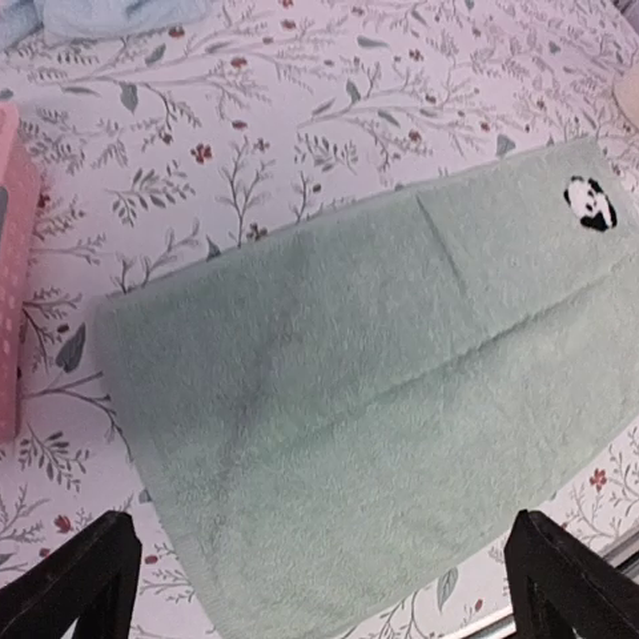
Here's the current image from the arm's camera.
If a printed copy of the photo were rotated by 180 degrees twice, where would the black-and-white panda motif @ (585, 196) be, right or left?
right
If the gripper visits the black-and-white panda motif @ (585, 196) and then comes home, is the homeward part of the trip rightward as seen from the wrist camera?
no
